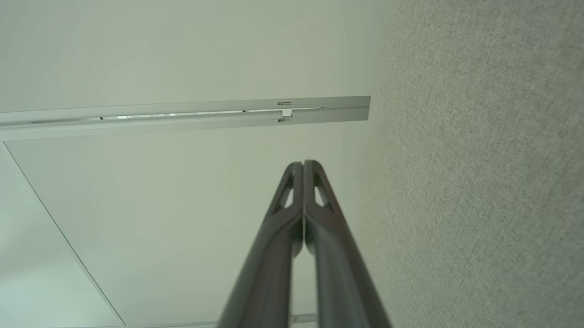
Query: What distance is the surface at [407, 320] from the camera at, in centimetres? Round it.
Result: around 30 centimetres
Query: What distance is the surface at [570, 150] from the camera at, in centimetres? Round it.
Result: around 12 centimetres
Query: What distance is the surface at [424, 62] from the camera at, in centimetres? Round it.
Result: around 24 centimetres
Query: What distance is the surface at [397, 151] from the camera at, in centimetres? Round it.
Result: around 31 centimetres
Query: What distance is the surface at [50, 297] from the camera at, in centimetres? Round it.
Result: around 110 centimetres
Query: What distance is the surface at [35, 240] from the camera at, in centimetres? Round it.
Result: around 92 centimetres
